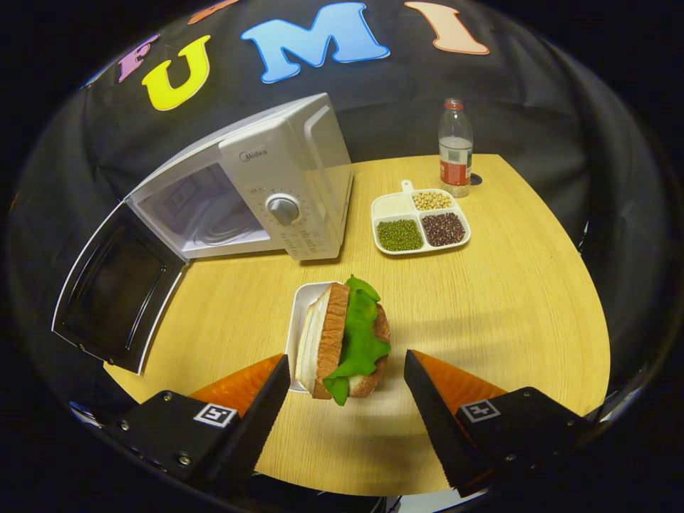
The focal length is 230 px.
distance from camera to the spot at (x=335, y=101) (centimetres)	46.6
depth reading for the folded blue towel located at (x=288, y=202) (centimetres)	Can't see any folded blue towel.
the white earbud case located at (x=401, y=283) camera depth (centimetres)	Not in view.
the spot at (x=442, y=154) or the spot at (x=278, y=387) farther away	spot at (x=442, y=154)
